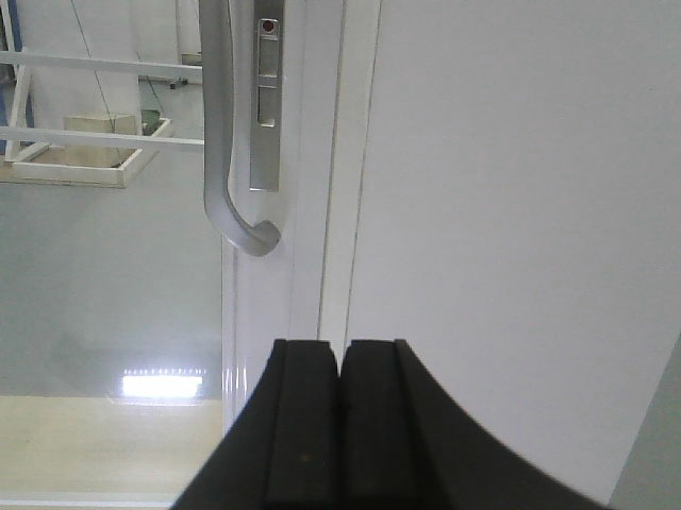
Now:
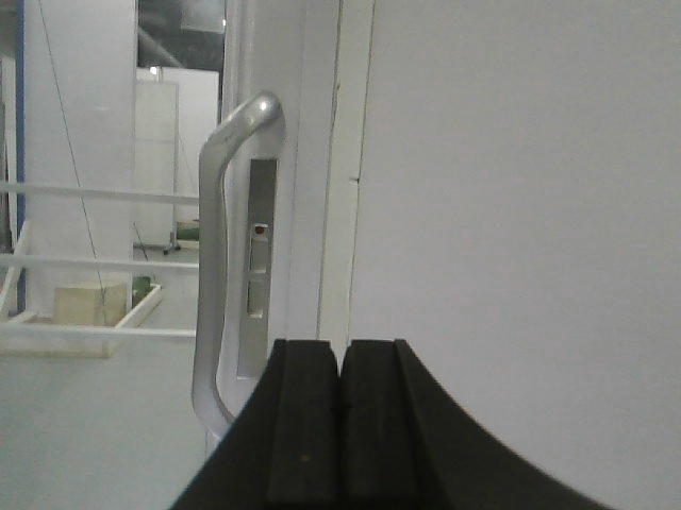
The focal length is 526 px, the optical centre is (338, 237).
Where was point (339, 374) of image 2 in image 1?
on the gripper
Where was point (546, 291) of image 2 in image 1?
[586, 71]
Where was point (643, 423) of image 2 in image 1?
[656, 216]
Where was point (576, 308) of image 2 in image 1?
[615, 92]
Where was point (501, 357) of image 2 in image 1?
[523, 143]
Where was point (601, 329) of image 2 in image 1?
[637, 117]
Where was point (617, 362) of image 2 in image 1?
[645, 154]
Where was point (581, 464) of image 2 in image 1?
[583, 252]
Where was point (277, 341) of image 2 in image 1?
on the gripper
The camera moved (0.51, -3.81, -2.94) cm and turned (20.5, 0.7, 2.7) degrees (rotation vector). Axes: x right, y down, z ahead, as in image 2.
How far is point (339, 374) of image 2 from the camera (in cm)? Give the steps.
Same point in image 1: it moves with the camera, so can't triangulate
Depth by eye: about 10.3 cm
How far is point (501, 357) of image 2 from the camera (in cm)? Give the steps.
Same point in image 1: (523, 143)
Lens distortion: small
Corrected for the turn = (523, 143) rotated by (-20.5, -0.7, -2.7) degrees = (515, 325)
Disparity in y = 325 - 357 = -32 px
Pixels from centre = 325 - 237 = 88 px
Depth = (focal length * move down - pixels from centre * move ahead) / disparity = (526 * (-3.81) - 88 * (-2.94)) / (-32) = (-2004.06 - (-258.72)) / (-32) = -1745.34 / (-32) = 54.5 cm
